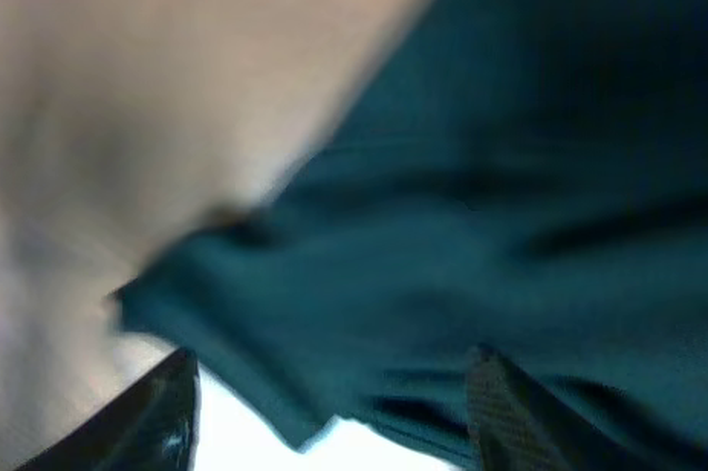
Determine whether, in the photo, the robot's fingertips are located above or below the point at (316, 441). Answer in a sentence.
The robot's fingertips appear above the point at (316, 441) in the photo.
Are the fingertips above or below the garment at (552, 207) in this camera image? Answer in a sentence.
In the camera image, the fingertips are below the garment at (552, 207).
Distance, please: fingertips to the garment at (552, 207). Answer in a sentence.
The gap between the jaw tips and the garment at (552, 207) is about 5.5 inches.
